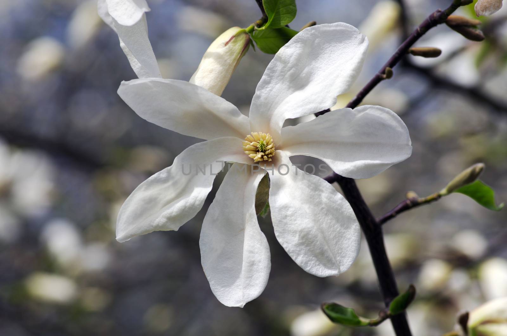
Q1. To pick up the white magnolia flower seen at <272, 148>, how wide is it across? I need it in mm.
A1. 102 millimeters

Q2. Judging by the image, how wide do you think the magnolia petal seen at <234, 240> is? I need it in mm.
A2. 23 millimeters

Q3. Please tell me how long the thin twig seen at <407, 206> is. I need it in mm.
A3. 26 millimeters

Q4. What depth would a depth sensor at the camera report for the white magnolia flower seen at <272, 148>? I need it in mm.
A4. 229 millimeters

